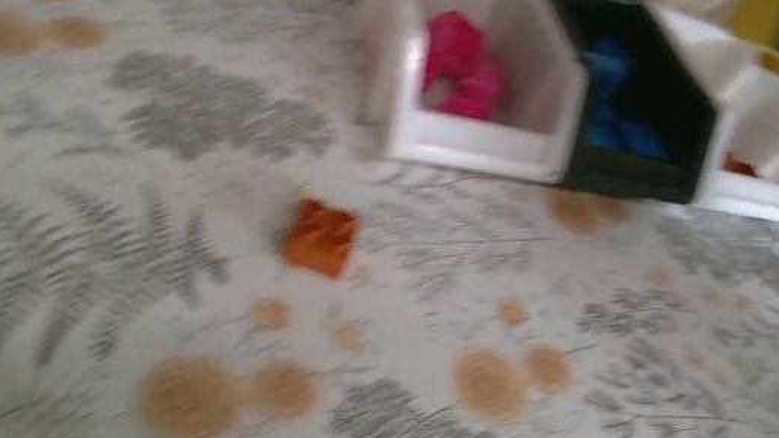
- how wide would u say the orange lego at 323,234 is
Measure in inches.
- About 1.2in.
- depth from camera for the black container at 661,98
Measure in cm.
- About 45.3cm.
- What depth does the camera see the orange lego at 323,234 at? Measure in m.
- About 0.296m.
